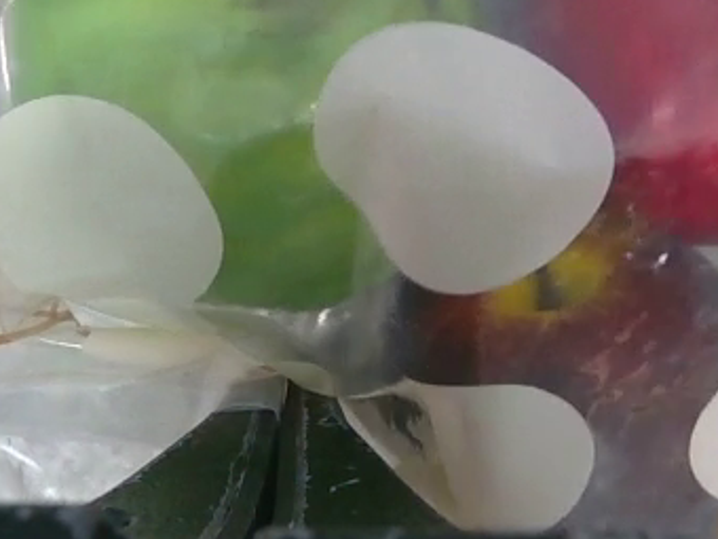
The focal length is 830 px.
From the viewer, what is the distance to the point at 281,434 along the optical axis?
0.342 feet

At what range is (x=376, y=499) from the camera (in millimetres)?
83

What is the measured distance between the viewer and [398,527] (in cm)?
7.6

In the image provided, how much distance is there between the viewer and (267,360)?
0.133 m

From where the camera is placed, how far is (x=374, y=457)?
0.097 meters
